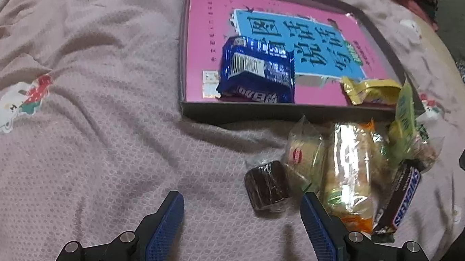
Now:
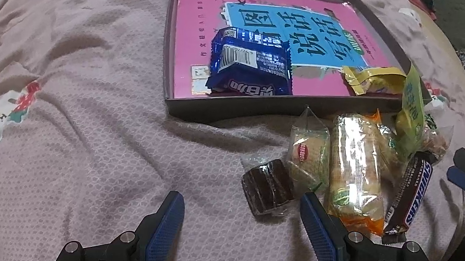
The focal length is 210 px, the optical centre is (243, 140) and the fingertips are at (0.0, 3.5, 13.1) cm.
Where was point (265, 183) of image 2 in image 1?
[263, 182]
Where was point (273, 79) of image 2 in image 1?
[278, 87]
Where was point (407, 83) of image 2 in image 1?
[401, 95]
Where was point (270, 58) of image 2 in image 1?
[276, 67]
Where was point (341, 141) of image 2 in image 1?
[336, 147]
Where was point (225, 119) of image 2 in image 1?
[233, 122]
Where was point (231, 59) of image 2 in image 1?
[241, 67]
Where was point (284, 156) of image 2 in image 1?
[282, 159]
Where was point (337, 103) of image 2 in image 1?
[334, 112]
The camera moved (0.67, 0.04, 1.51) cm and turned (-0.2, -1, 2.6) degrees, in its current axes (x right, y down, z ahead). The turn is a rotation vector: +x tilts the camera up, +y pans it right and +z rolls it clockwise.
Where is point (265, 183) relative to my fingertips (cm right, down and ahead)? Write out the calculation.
In image 1: (263, 182)
Lens distortion: small
With the camera's turn undone = (263, 182) rotated by (0.2, 1, -2.6) degrees = (269, 180)
Disparity in x = 269 - 265 = 4 px, too small to triangulate
Estimated depth ≈ 12.0 cm
Right of the camera = (x - centre x) * depth / focal length = (265 - 243) * 12.0 / 210 = 1.3 cm
Down from the camera = (y - centre y) * depth / focal length = (183 - 140) * 12.0 / 210 = 2.5 cm
From the fingertips = (right, down, depth) - fingertips = (1.3, 2.5, 12.0) - (0.0, 3.5, 13.1) = (1.3, -1.0, -1.1) cm
Would closing now pinch that exact spot? maybe
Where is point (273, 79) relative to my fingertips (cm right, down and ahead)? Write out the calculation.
In image 1: (278, 87)
Lens distortion: small
With the camera's turn undone = (278, 87) rotated by (0.2, 1, -2.6) degrees = (279, 84)
Disparity in x = 279 - 273 = 6 px, too small to triangulate
Estimated depth ≈ 15.0 cm
Right of the camera ≈ 2.2 cm
Down from the camera ≈ -4.5 cm
From the fingertips = (right, down, depth) - fingertips = (2.2, -4.5, 15.0) - (0.0, 3.5, 13.1) = (2.2, -8.0, 1.9) cm
Would closing now pinch that exact spot? no
